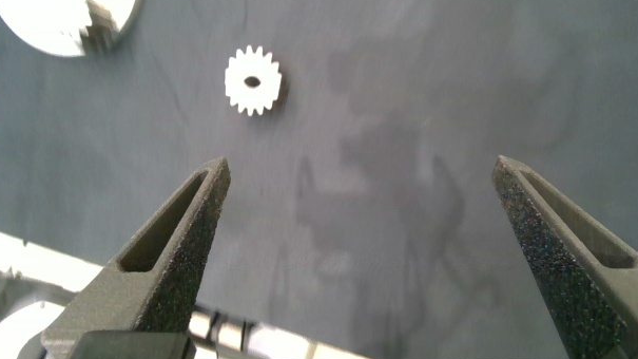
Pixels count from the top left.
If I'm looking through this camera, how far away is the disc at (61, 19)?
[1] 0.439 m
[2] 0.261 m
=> 2
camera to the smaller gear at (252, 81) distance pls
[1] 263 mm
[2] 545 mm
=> 1
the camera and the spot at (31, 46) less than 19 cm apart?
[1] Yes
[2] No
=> 2
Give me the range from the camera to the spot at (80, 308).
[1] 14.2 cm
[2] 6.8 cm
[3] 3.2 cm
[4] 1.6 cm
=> 2
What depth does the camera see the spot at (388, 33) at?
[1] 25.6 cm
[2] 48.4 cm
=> 1
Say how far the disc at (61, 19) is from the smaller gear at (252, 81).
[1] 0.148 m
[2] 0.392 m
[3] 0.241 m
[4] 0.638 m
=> 1
